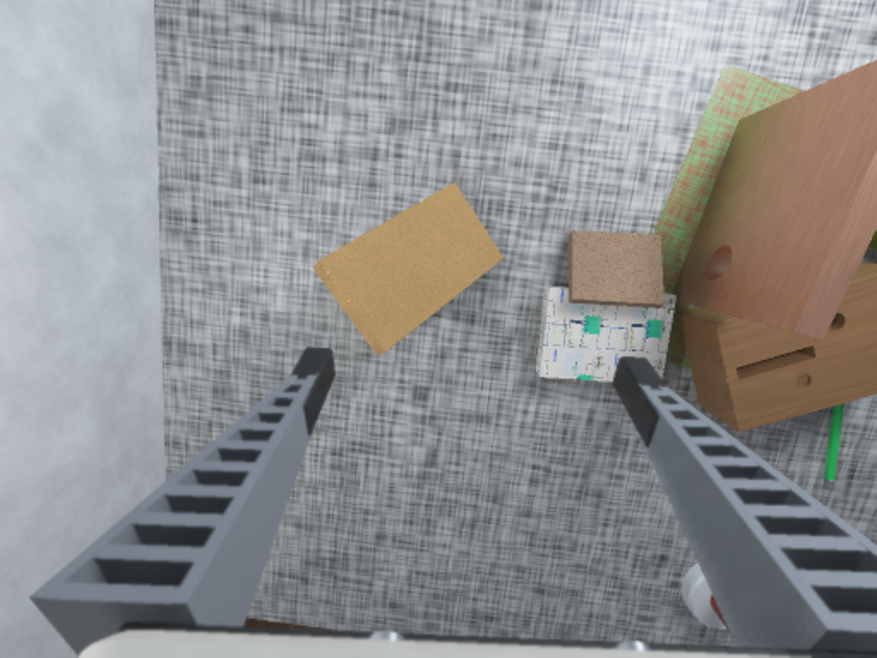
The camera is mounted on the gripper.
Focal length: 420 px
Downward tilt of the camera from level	78 degrees
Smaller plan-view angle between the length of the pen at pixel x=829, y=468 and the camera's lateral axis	86 degrees
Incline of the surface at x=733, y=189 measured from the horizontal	90 degrees
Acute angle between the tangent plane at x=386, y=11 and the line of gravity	90 degrees
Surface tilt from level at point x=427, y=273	39 degrees
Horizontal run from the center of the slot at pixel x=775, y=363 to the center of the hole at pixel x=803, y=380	3 centimetres
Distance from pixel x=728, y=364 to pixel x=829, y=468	23 centimetres
